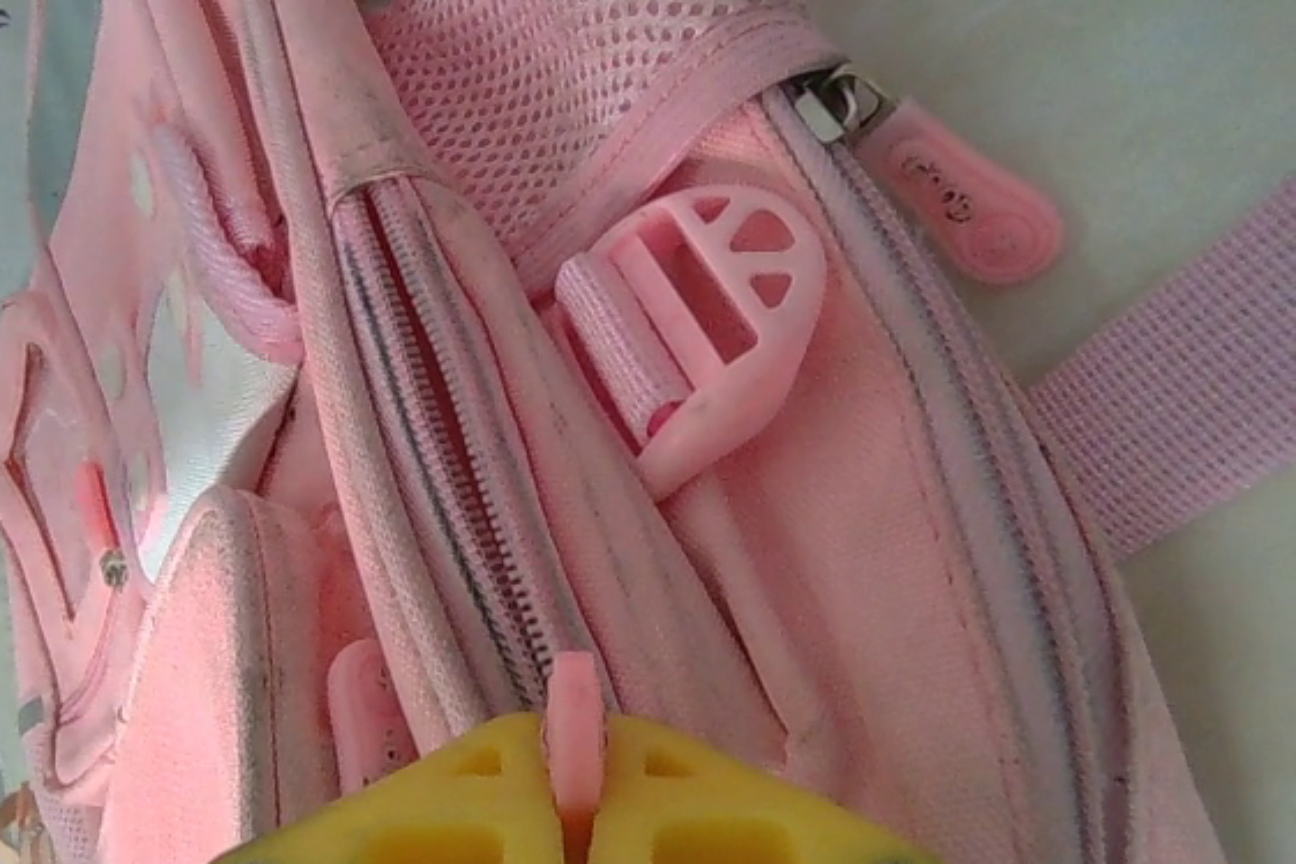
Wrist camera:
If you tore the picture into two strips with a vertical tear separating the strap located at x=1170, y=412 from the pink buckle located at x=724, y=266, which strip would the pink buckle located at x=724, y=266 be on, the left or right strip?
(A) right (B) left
(B) left
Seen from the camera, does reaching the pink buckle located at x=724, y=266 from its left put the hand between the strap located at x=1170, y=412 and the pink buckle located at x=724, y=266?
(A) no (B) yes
(A) no
